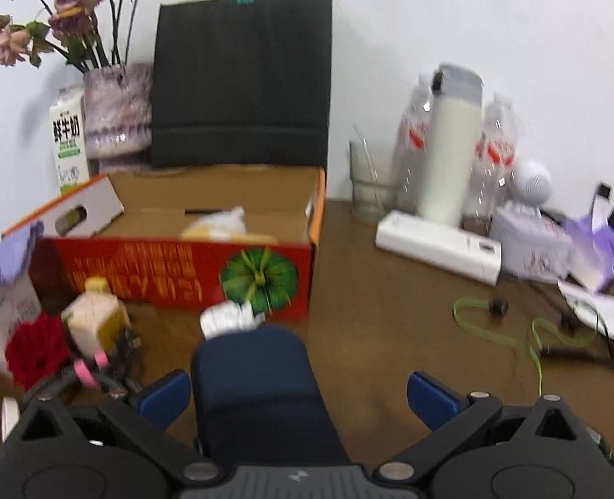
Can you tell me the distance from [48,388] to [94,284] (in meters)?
0.110

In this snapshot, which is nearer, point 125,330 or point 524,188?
point 125,330

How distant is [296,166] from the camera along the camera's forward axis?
1.429ft

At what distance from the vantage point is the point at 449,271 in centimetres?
35.4

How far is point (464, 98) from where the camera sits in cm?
34.0

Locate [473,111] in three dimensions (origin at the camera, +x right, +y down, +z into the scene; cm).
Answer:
(20.0, -17.3, 34.6)

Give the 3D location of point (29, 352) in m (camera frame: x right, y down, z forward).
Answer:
(-0.187, 0.062, 0.159)

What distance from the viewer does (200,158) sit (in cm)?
44.7

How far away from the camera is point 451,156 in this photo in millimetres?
376

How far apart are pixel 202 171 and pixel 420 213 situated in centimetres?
30.1

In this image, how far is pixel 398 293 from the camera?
12.23 inches

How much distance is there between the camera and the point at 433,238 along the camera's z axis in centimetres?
36.5

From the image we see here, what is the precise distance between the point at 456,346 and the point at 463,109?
0.909 ft

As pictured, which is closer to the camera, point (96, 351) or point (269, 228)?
point (96, 351)

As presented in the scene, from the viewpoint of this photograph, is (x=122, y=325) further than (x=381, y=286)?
No

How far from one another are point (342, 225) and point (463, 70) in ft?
0.869

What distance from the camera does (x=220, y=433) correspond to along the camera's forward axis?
13.8cm

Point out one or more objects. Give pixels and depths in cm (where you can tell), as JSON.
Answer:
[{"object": "box", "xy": [183, 276], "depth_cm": 24.6}, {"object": "white flask", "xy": [447, 149], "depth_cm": 37.5}, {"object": "small beige carton", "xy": [95, 318], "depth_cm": 20.3}, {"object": "white power bank", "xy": [439, 247], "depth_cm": 35.4}, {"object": "glass", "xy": [367, 186]}, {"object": "green lanyard", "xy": [496, 337], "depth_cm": 25.5}]
